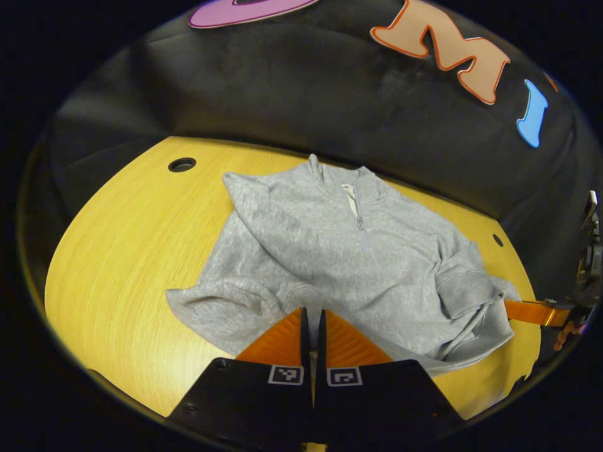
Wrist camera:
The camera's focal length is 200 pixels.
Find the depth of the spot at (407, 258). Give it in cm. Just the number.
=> 22.4
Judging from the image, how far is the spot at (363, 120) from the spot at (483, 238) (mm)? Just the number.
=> 453
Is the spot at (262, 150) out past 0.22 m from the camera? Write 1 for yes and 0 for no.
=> 1
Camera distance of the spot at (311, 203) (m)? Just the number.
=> 0.270
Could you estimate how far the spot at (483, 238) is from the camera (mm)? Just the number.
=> 369
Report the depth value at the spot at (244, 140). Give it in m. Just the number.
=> 0.404
